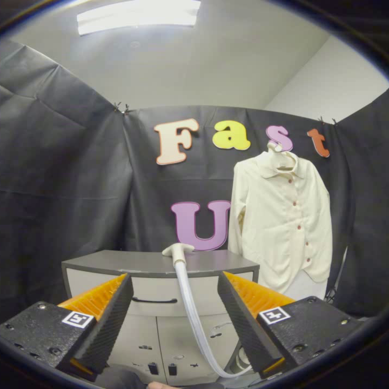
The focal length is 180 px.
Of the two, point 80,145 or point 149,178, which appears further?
point 149,178

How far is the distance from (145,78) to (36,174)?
2.158 metres

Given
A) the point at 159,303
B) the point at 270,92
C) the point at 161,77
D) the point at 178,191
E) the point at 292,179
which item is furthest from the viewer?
the point at 270,92

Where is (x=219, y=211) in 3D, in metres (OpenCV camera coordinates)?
(0.133, 0.105, 0.921)

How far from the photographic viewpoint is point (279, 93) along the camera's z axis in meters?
2.140

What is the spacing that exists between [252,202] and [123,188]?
0.592 m

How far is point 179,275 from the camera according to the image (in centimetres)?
33.5

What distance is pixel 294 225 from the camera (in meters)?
0.563

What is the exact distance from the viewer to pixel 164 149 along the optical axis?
982 mm

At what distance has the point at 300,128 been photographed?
1117 millimetres

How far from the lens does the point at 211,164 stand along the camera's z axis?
0.981 m

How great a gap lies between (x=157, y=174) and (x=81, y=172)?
420 millimetres

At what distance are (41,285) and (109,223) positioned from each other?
439 mm

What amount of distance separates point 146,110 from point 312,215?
118.7 cm

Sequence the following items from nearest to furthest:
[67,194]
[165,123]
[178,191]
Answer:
[67,194], [178,191], [165,123]

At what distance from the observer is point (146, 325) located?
0.326m

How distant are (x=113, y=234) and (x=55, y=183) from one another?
35.7 centimetres

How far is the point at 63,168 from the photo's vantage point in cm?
54.7

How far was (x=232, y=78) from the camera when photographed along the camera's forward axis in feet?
6.366

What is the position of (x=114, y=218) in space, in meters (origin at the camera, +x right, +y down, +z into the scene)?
(-0.356, 0.119, 0.726)

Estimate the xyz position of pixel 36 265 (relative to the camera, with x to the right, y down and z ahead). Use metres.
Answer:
(-0.525, 0.272, 0.368)

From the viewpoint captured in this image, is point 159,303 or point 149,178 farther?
point 149,178

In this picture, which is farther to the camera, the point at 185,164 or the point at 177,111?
the point at 177,111
